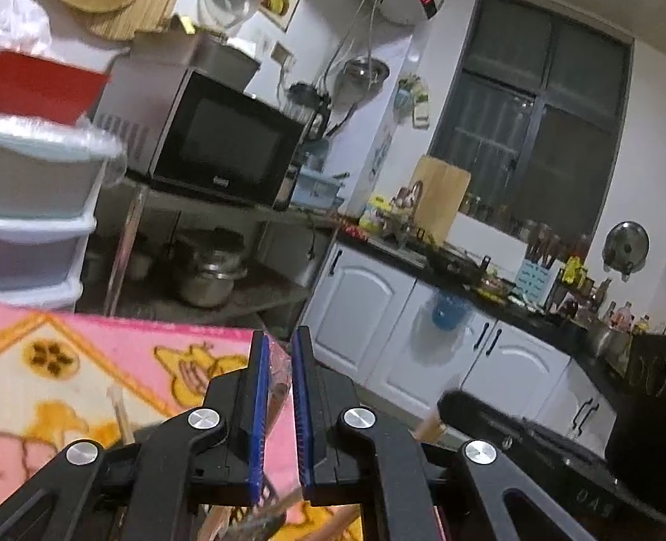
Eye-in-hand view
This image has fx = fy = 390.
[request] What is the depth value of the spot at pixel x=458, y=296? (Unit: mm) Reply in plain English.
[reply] Looking through the camera, the spot at pixel x=458, y=296 is about 1656 millimeters away.
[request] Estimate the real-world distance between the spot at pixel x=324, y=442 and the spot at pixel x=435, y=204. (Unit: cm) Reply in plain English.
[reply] The distance from the spot at pixel x=324, y=442 to the spot at pixel x=435, y=204 is 219.5 centimeters.
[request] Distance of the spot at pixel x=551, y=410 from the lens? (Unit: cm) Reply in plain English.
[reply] The camera is separated from the spot at pixel x=551, y=410 by 145.1 centimeters.
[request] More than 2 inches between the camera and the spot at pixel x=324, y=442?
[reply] Yes
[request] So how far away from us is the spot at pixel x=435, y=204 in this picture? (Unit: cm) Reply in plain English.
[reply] The range from the camera to the spot at pixel x=435, y=204 is 215.3 centimeters.
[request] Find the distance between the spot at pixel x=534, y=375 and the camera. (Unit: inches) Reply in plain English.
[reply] From the lens, the spot at pixel x=534, y=375 is about 61.1 inches away.
